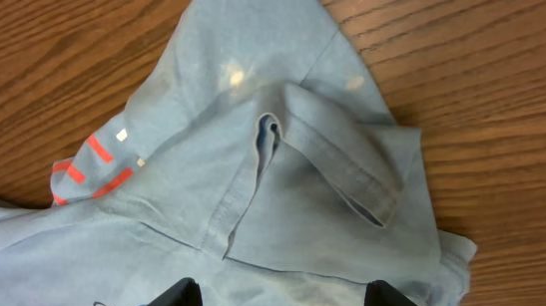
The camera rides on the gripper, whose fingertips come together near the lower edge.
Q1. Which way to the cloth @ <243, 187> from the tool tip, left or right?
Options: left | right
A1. left

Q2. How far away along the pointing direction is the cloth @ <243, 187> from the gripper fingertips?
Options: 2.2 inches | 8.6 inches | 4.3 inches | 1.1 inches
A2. 4.3 inches

